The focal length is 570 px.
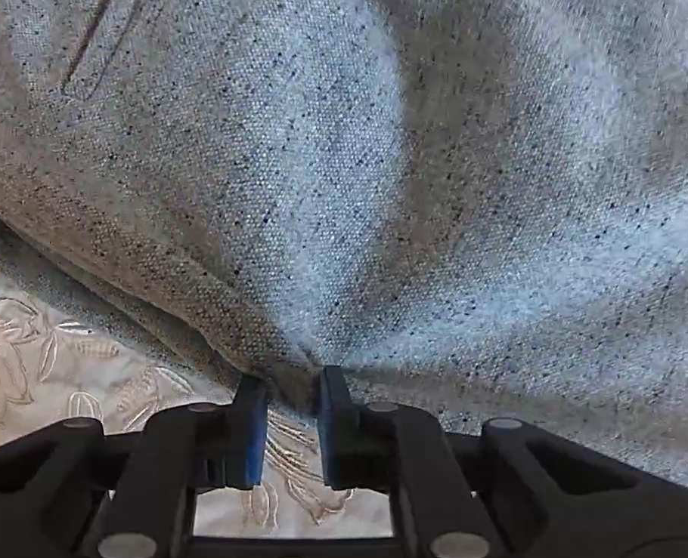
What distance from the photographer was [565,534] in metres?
0.062

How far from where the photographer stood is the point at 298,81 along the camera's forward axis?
0.149 meters

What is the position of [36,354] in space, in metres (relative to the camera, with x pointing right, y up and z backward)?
(-0.116, -0.030, -0.190)

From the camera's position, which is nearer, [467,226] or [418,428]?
[418,428]

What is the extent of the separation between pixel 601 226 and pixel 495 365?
0.049m

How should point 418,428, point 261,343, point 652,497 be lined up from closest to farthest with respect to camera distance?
point 652,497, point 418,428, point 261,343

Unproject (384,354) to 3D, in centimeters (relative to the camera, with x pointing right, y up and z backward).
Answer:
(1.1, -2.0, -14.6)

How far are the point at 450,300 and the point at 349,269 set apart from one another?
0.091 feet

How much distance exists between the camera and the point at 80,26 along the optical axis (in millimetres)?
159

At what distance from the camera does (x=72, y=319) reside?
0.189m

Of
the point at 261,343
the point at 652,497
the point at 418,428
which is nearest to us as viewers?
the point at 652,497

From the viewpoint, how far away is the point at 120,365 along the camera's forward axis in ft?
0.625

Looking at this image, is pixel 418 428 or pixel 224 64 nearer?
pixel 418 428

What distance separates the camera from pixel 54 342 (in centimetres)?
19.1

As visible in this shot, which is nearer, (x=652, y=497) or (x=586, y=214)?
(x=652, y=497)

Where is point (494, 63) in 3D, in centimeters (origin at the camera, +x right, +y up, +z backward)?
(4.5, 6.2, -15.2)

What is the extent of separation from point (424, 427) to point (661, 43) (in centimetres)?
15.1

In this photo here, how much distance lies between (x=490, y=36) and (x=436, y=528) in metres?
0.139

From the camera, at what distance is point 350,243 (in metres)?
0.146

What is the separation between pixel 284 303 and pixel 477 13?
104 mm

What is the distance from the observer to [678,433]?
0.520ft

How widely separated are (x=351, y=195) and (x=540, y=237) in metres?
0.052

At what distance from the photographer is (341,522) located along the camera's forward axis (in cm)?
18.5
